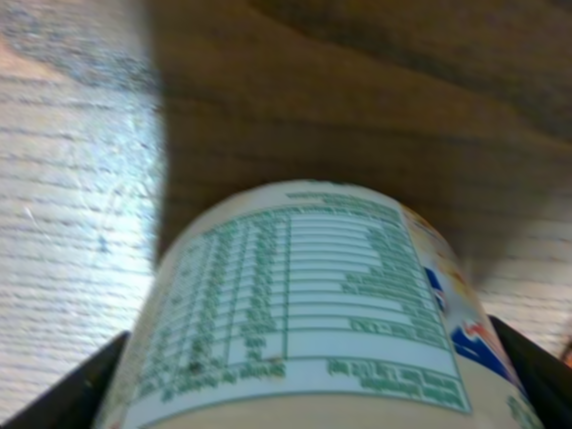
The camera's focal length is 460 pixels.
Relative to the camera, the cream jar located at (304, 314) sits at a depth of 6.7 cm.
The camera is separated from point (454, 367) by 6.1 cm.
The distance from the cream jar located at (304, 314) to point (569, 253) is 6.7 cm.
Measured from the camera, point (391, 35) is 7.5 cm away.
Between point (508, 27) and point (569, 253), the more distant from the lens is point (569, 253).
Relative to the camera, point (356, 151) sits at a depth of 8.6 cm.
